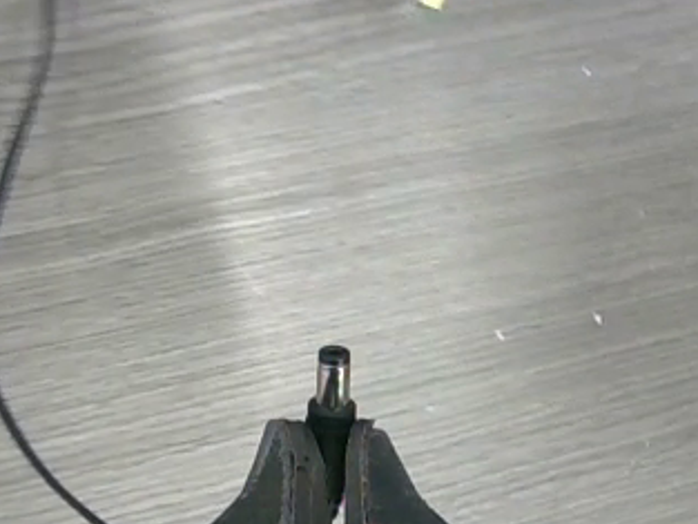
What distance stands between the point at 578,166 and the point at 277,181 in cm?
9.5

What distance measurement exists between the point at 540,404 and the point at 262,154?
0.12m

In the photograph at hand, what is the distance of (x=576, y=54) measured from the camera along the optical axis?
0.893ft

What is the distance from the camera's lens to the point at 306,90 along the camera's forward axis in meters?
0.26

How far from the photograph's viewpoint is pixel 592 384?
288 mm

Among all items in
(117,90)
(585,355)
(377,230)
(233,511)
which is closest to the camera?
(233,511)

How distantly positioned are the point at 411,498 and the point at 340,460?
0.02m

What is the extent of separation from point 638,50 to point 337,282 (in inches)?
4.65

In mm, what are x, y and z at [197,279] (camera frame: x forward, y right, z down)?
(255, -44, 6)

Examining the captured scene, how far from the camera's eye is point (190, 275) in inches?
10.02

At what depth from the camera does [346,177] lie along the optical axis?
261 millimetres

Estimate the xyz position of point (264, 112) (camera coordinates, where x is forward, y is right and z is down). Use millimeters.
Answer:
(253, -24, -42)

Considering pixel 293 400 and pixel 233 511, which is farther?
pixel 293 400

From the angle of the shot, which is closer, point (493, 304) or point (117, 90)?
point (117, 90)

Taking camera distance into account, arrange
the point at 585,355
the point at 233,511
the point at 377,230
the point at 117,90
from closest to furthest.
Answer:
1. the point at 233,511
2. the point at 117,90
3. the point at 377,230
4. the point at 585,355

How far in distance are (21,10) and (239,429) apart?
13.1 centimetres

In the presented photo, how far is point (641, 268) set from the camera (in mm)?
287

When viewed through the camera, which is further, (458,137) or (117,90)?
(458,137)

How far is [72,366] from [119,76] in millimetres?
82

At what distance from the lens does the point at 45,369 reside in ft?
0.82

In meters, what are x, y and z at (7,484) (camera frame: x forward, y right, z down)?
(0.250, -0.099, 0.065)

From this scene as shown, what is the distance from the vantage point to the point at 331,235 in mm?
262

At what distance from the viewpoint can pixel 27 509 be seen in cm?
25.2
